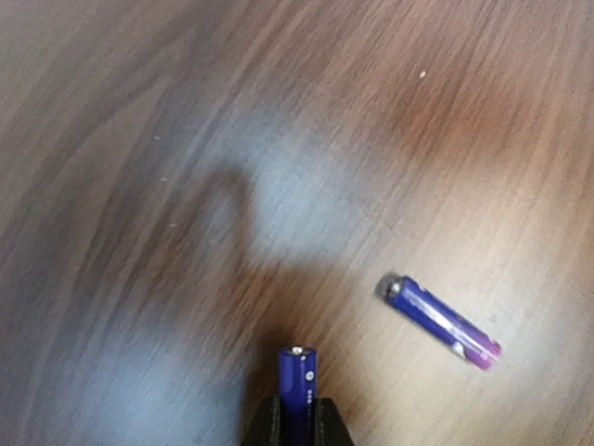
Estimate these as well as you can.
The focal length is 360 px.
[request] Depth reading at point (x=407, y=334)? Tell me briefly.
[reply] Point (x=407, y=334) lies at roughly 0.105 metres from the camera.
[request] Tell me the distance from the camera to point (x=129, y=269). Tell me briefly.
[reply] The image puts point (x=129, y=269) at a depth of 0.106 metres.
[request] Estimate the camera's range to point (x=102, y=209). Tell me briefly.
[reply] Measured from the camera, point (x=102, y=209) is 0.108 metres away.
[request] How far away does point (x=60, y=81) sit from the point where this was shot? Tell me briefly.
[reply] The z-distance from the camera to point (x=60, y=81) is 0.113 metres.
